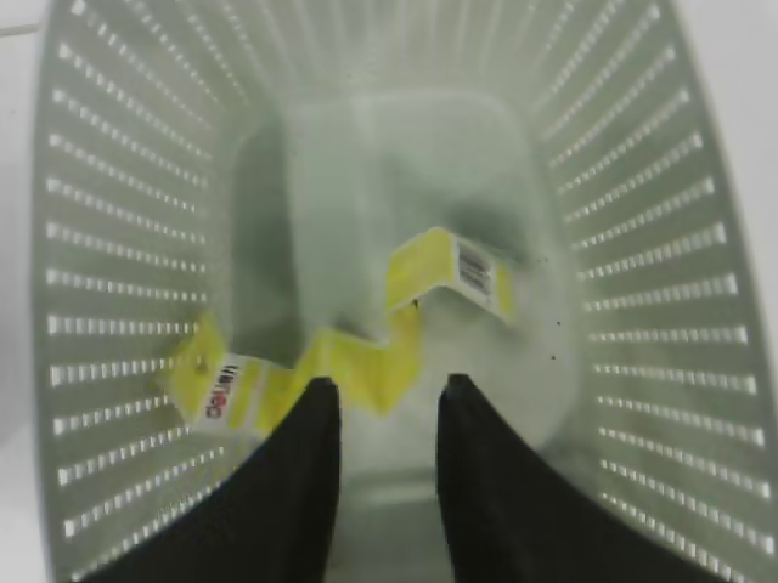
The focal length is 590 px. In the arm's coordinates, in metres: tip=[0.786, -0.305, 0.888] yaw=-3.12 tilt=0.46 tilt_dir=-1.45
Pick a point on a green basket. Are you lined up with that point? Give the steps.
Green basket: at (122, 244)
Spot straight below the gripper: (393, 349)
Gap right in the picture ≈ -0.079 m
Gap up in the picture ≈ 0.035 m
Picture right, in the arm's axes = (cos(yaw), sin(yaw)) = (cos(-3.12), sin(-3.12)) = (-1.000, -0.022)
Picture up, in the arm's axes = (-sin(yaw), cos(yaw)) = (0.022, -1.000)
Move = gap right × picture right + gap up × picture up = -0.079 × (-1.000, -0.022) + 0.035 × (0.022, -1.000) = (0.080, -0.033) m
Goal = tip + move = (0.786, -0.305) + (0.080, -0.033) = (0.866, -0.338) m
Distance to move = √(0.080² + (-0.033)²) = 0.087 m
Lined up (within 0.02 m)? 0.087 ≥ 0.02, so no
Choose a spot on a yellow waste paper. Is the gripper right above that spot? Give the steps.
Yellow waste paper: at (354, 363)
Spot straight below the gripper: (393, 349)
Gap right in the picture ≈ -0.013 m
Gap up in the picture ≈ -0.004 m
Picture right, in the arm's axes = (cos(yaw), sin(yaw)) = (cos(-3.12), sin(-3.12)) = (-1.000, -0.022)
Picture up, in the arm's axes = (-sin(yaw), cos(yaw)) = (0.022, -1.000)
Move = gap right × picture right + gap up × picture up = -0.013 × (-1.000, -0.022) + (-0.004) × (0.022, -1.000) = (0.013, 0.004) m
Goal = tip + move = (0.786, -0.305) + (0.013, 0.004) = (0.799, -0.301) m
Distance to move = √(0.013² + 0.004²) = 0.014 m
Lined up (within 0.02 m)? 0.014 < 0.02, so yes
